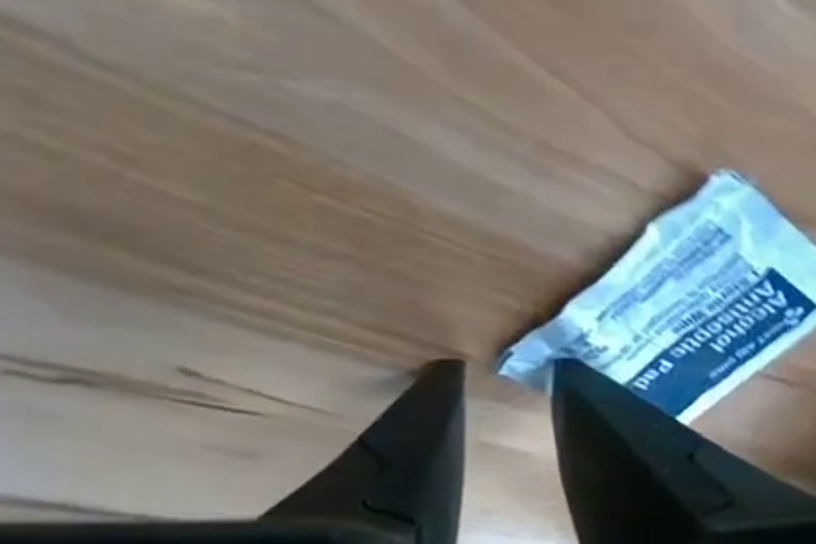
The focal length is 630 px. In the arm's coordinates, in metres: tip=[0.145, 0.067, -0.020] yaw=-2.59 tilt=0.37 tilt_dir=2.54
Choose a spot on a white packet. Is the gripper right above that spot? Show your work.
White packet: pixel (723, 285)
Going straight down, the gripper lands at: (517, 379)
Error right in the picture ~ 0.034 m
Error up in the picture ~ 0.017 m
Picture right, in the arm's axes = (cos(yaw), sin(yaw)) = (cos(-2.59), sin(-2.59)) = (-0.852, -0.524)
Picture up, in the arm's axes = (-sin(yaw), cos(yaw)) = (0.524, -0.852)
Move = error right * picture right + error up * picture up = 0.034 * (-0.852, -0.524) + 0.017 * (0.524, -0.852) = (-0.020, -0.032) m
Target = tip + move = (0.145, 0.067) + (-0.020, -0.032) = (0.125, 0.035) m
Distance to move = sqrt((-0.020)**2 + (-0.032)**2) = 0.038 m
Lined up (within 0.02 m)? 0.038 >= 0.02, so no
